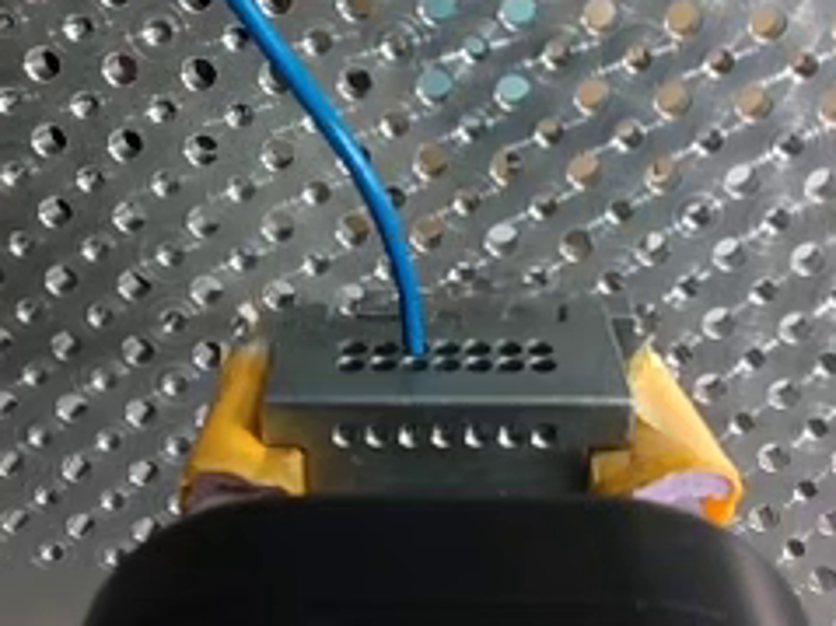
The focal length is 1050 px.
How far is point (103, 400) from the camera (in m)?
0.305
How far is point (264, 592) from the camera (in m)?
0.084
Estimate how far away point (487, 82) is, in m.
0.267
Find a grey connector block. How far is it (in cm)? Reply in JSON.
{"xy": [480, 417], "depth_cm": 12.7}
